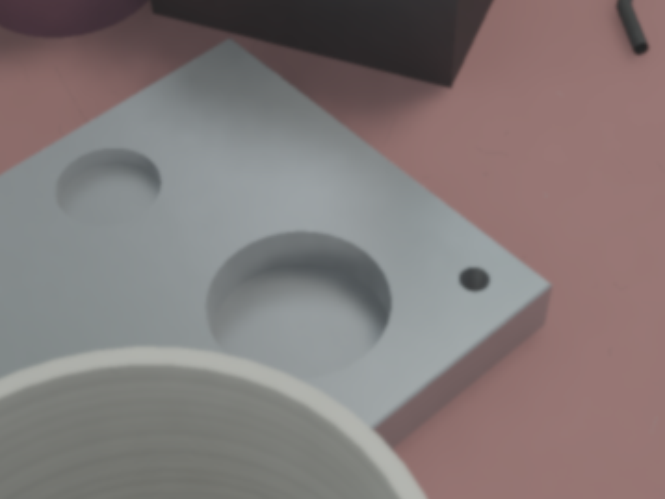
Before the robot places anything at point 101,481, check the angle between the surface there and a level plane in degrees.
87

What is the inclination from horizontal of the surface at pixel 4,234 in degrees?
0

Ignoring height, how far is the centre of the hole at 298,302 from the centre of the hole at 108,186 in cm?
5.3

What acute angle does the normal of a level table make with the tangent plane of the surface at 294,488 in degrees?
3

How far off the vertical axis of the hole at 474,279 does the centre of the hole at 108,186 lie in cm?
8.2

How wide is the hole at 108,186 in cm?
2.3

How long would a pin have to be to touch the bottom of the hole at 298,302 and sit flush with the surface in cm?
1.1

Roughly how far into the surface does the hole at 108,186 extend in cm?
0.5

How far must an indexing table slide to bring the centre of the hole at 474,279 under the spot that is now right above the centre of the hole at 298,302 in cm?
3.6

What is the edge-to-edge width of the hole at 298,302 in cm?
3.8

